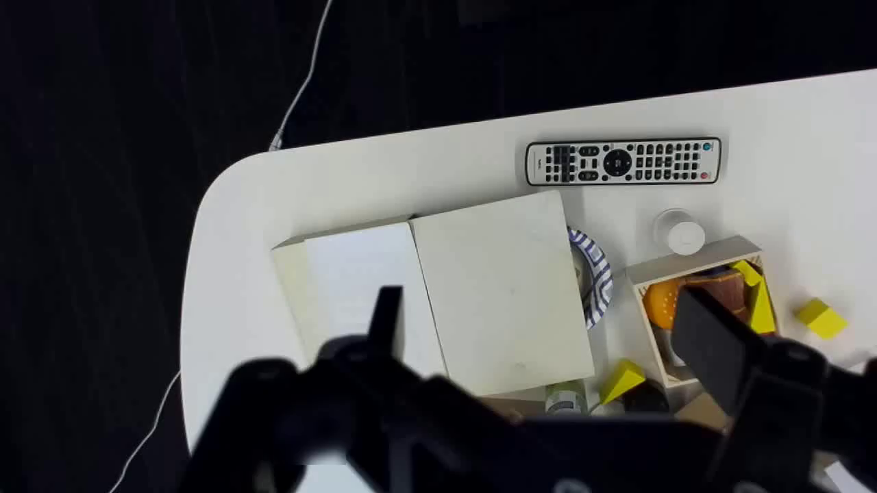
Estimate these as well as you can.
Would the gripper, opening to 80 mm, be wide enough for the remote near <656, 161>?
Yes
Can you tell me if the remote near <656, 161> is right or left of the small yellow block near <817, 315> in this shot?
Left
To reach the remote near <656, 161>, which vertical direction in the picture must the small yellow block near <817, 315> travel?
Up
